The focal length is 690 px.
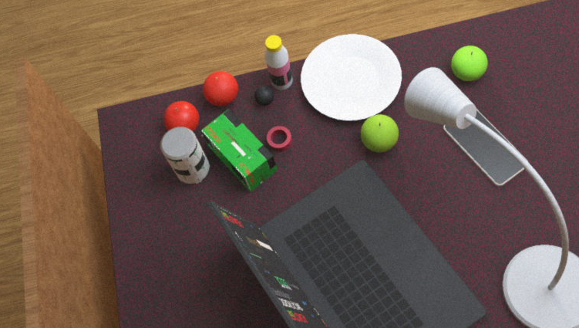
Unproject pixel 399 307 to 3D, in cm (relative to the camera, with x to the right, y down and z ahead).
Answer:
(18.8, 24.5, 118.8)

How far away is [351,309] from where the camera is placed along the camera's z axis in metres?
1.194

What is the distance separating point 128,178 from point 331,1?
1.198 m

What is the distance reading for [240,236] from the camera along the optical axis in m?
1.076

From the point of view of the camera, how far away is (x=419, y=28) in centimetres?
222.9

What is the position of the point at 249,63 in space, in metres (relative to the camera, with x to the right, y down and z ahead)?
(-0.130, -0.324, 2.242)

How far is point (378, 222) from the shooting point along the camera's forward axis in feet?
4.116

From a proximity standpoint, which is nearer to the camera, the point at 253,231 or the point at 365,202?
the point at 253,231

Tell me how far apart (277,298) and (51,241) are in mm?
423

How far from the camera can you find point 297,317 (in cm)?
103.1

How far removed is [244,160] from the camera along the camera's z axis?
1270mm

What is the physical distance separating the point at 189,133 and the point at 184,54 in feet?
3.592

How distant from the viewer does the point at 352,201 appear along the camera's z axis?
1.276m

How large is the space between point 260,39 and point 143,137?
973mm

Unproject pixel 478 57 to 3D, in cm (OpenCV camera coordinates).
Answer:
(35.9, -20.2, 131.8)

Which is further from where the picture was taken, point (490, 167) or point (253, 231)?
point (490, 167)

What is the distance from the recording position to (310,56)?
140.6cm

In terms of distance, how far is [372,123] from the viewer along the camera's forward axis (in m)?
1.281

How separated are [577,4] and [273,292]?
89.3 centimetres

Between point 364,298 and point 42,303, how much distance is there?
0.528 meters
